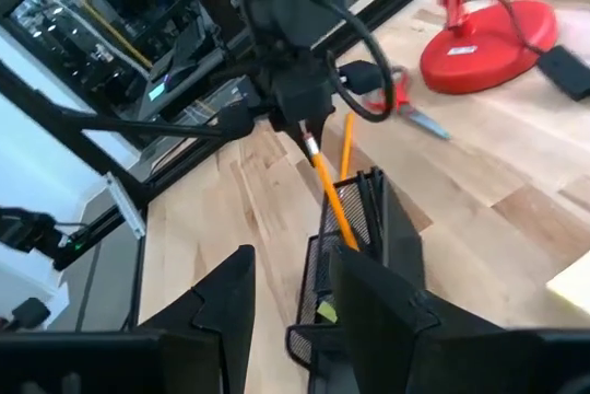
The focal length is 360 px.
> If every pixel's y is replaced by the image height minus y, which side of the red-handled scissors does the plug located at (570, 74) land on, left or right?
Right.
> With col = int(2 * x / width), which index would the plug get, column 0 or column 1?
Column 1.
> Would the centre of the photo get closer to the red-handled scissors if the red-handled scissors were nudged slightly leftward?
Yes.
